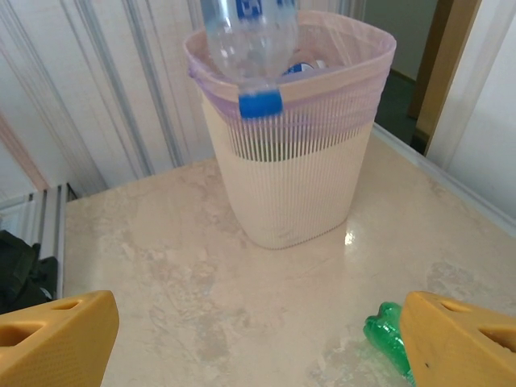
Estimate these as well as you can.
The green bottle's position minus the fingertip position, in camera axes x forward, y right, z down, units of centimeters: what is it?
(28.5, 15.7, 13.9)
